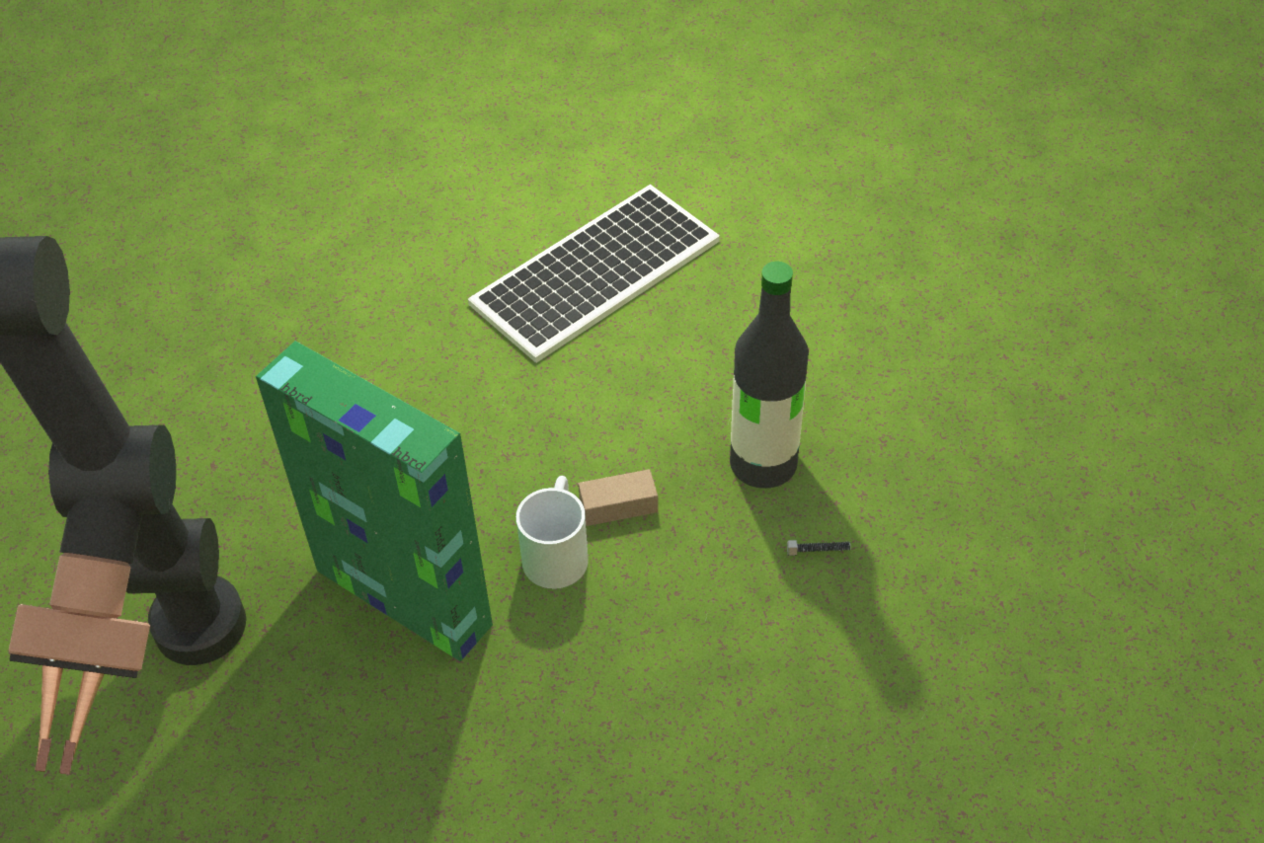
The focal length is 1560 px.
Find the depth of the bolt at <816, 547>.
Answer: 1.67 m
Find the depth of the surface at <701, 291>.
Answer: 1.92 m
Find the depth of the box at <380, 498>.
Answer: 1.44 m
